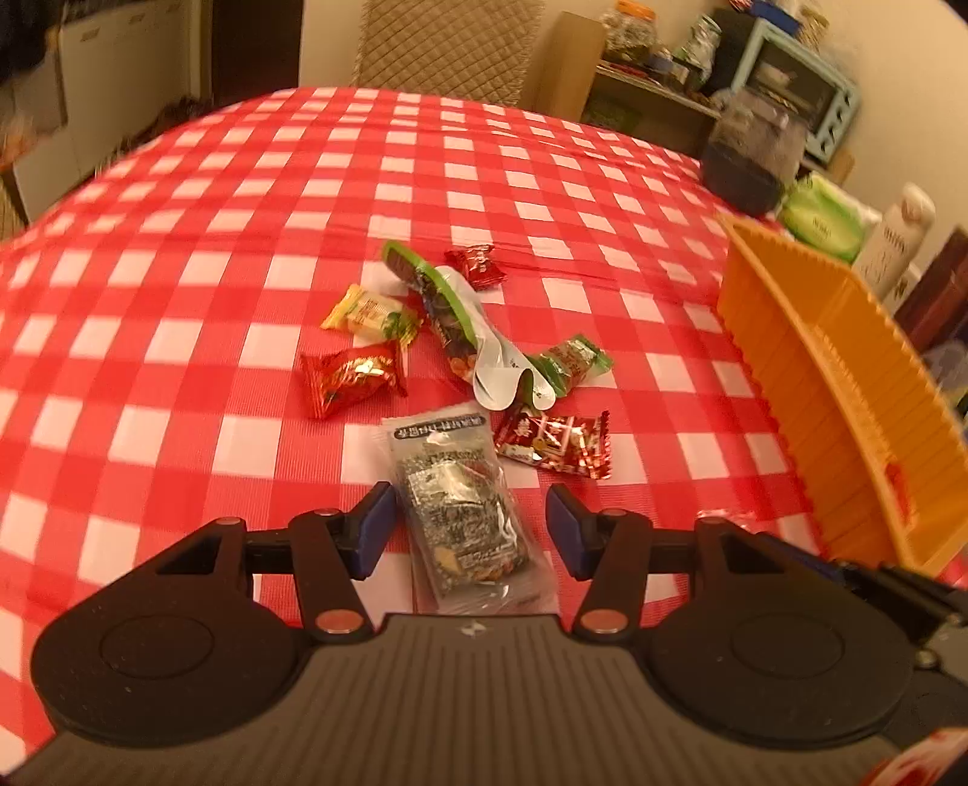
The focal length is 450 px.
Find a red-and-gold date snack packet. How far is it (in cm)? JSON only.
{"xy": [344, 378], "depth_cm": 18.4}
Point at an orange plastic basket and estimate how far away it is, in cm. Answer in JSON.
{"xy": [821, 364], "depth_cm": 18.3}
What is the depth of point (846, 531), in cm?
16.8
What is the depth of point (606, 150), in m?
0.496
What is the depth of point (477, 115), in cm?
47.7
